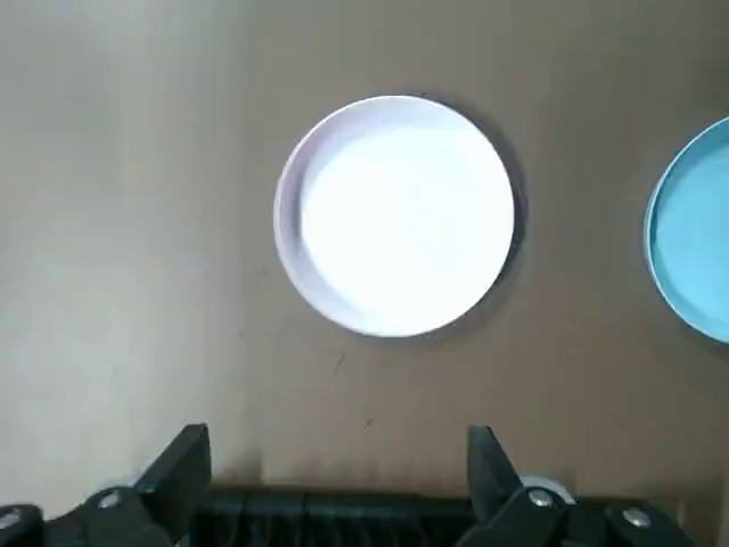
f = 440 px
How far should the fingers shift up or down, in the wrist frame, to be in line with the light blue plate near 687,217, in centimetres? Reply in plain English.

In the gripper's own frame, the light blue plate near 687,217's up/down displacement from the approach line is 7.8 cm up.

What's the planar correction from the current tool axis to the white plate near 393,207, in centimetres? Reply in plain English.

Getting the TCP in line with the white plate near 393,207 takes 3.0 cm right and 8.5 cm up.

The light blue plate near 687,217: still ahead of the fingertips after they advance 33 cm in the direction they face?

No.

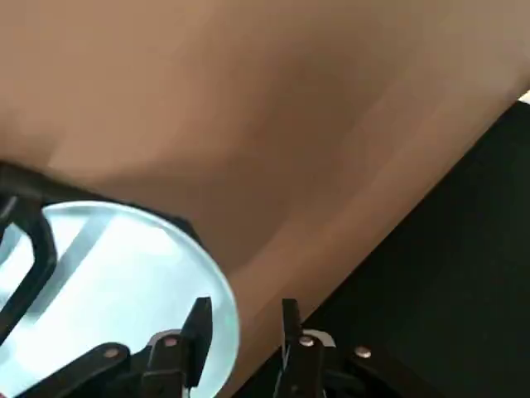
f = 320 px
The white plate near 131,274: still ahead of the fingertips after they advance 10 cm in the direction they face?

No.

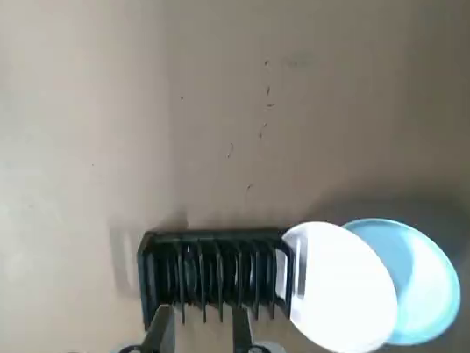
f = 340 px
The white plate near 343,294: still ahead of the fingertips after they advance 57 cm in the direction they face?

No.

